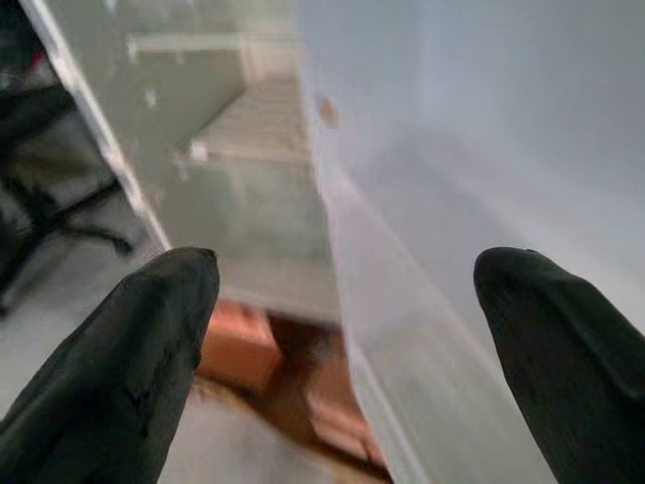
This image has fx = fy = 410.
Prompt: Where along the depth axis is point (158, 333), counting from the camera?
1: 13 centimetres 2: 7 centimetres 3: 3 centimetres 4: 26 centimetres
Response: 2

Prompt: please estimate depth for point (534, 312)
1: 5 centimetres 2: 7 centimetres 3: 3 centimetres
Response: 2

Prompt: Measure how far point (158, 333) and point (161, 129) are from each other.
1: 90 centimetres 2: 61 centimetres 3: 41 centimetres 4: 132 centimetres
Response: 2

